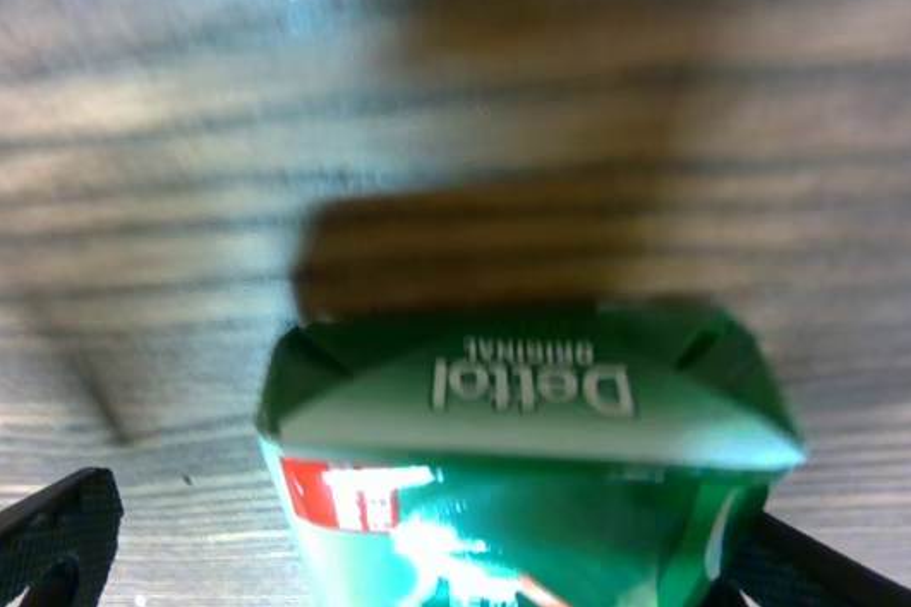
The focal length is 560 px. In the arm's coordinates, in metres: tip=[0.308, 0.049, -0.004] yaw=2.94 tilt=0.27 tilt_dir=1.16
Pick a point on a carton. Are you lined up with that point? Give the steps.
Carton: at (527, 460)
Spot straight below the gripper: (376, 470)
Offset right in the picture ≈ 0.018 m
Offset up in the picture ≈ 0.036 m
Picture right, in the arm's axes = (cos(yaw), sin(yaw)) = (cos(2.94), sin(2.94)) = (-0.980, 0.200)
Picture up, in the arm's axes = (-sin(yaw), cos(yaw)) = (-0.200, -0.980)
Move = offset right · picture right + offset up · picture up = 0.018 · (-0.980, 0.200) + 0.036 · (-0.200, -0.980) = (-0.025, -0.032) m
New position = tip + move = (0.308, 0.049) + (-0.025, -0.032) = (0.283, 0.017) m
Distance to move = √((-0.025)² + (-0.032)²) = 0.041 m
Lined up (within 0.02 m)? 0.041 ≥ 0.02, so no
